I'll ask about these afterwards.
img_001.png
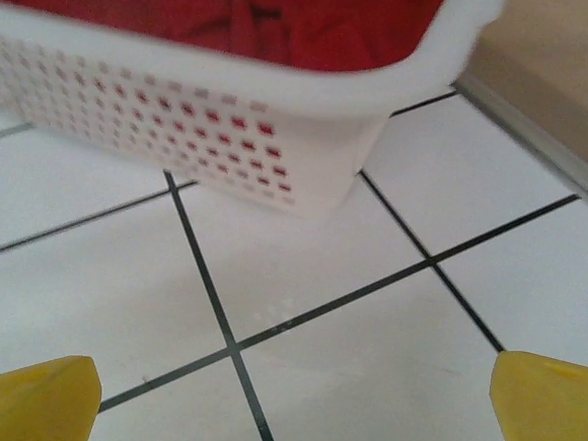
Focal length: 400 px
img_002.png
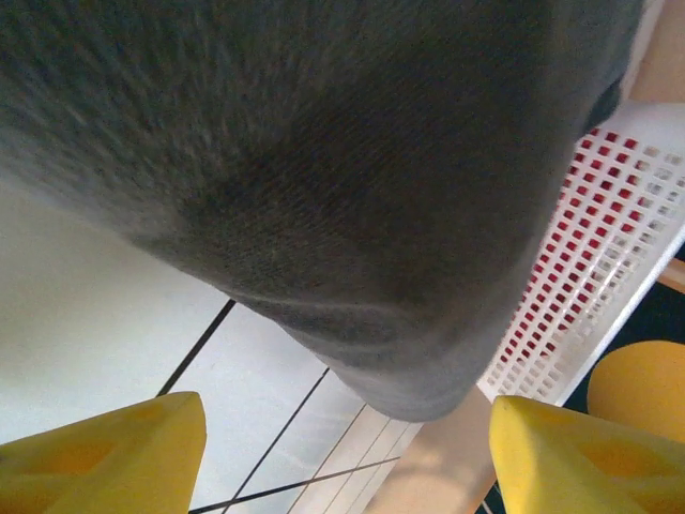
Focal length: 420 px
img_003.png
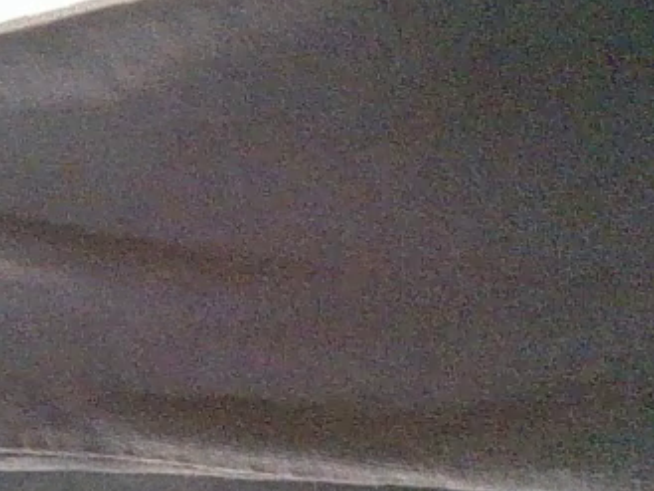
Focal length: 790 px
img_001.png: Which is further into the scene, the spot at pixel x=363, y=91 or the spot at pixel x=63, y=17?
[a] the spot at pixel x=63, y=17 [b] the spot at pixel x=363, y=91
a
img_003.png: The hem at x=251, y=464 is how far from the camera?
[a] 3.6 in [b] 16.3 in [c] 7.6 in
c
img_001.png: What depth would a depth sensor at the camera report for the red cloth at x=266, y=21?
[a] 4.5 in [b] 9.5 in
b
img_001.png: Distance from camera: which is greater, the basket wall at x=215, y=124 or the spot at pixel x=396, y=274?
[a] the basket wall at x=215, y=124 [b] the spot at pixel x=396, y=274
b
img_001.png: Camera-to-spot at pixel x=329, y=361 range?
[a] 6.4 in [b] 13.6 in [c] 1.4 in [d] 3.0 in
a
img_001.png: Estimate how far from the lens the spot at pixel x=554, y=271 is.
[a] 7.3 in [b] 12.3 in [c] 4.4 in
a
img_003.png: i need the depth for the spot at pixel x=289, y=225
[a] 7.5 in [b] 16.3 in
a
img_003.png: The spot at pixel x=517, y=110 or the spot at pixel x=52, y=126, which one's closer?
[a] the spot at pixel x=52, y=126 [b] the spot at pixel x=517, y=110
b
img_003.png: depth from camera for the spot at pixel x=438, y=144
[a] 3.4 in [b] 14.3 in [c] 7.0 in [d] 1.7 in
c
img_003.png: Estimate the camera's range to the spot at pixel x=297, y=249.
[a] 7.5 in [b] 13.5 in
a
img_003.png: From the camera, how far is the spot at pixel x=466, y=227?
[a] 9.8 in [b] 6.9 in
b
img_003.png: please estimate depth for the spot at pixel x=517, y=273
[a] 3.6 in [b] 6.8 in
b
